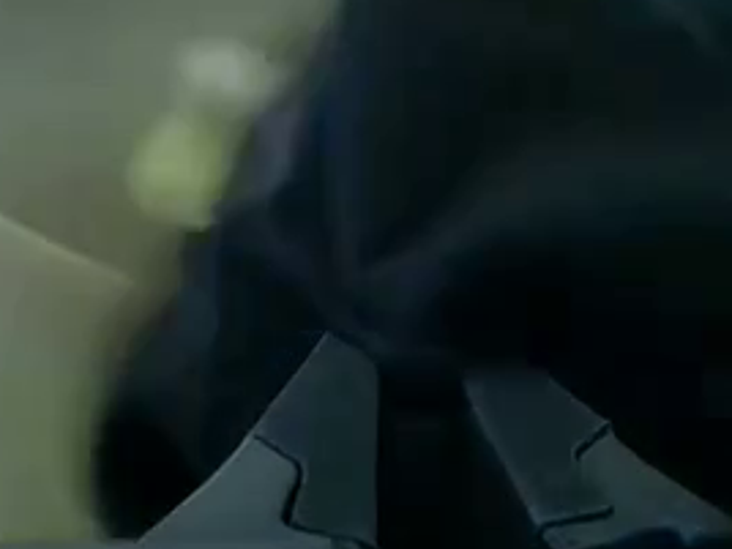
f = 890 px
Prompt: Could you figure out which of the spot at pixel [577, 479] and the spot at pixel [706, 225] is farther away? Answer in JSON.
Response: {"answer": "spot at pixel [706, 225]"}

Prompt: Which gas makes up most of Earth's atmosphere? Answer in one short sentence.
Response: Nitrogen makes up most of Earth's atmosphere.

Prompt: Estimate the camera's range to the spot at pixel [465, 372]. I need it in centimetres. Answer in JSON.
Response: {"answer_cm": 9.2}

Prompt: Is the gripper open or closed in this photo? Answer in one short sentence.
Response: The gripper is open, with a gap between its fingers.

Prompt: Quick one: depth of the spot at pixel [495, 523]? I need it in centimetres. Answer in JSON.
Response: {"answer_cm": 7.1}

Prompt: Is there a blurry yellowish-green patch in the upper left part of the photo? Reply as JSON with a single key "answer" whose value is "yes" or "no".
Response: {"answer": "yes"}

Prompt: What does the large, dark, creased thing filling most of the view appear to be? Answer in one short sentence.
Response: It appears to be a piece of dark fabric.

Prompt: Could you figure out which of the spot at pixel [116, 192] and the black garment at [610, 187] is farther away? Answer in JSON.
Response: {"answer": "spot at pixel [116, 192]"}

